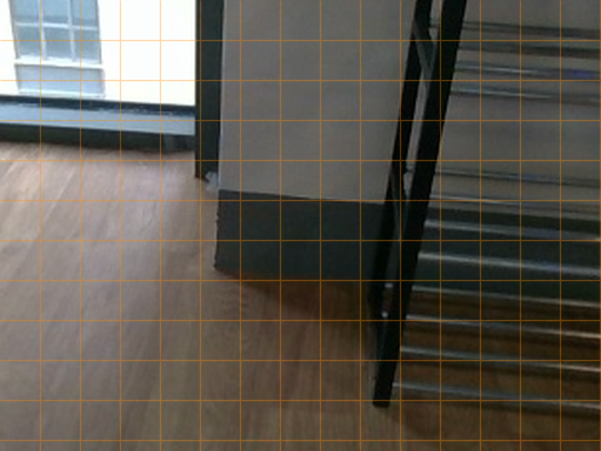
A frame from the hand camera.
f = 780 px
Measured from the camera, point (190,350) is 868 millimeters away.
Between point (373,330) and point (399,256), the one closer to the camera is point (399,256).
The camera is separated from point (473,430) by 793 millimeters.
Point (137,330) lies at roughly 894 millimeters from the camera.
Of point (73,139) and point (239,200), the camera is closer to point (239,200).
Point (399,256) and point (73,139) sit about 808 millimeters from each other.
